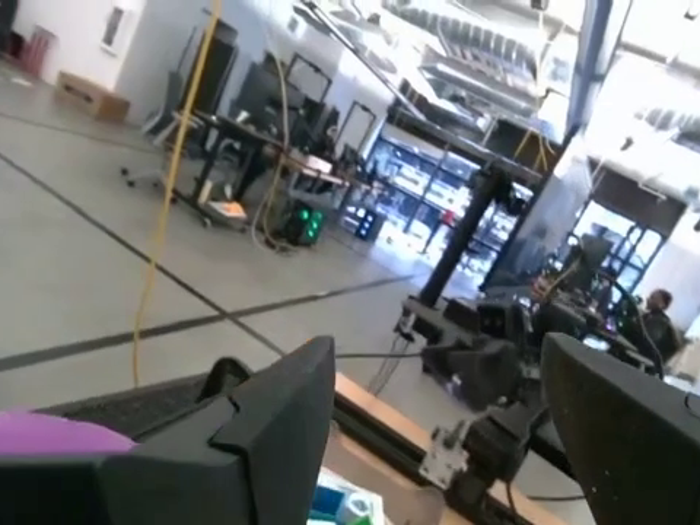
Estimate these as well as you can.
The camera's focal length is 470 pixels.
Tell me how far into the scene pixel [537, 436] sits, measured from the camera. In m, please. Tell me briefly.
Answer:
That's 0.99 meters.
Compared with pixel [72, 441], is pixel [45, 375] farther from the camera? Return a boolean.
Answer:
True
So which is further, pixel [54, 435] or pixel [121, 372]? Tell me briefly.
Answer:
The farther one is pixel [121, 372].
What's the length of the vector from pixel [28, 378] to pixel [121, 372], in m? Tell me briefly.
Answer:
Looks like 0.33 meters.
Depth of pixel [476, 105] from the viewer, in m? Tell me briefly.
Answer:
Close to 5.26 meters.
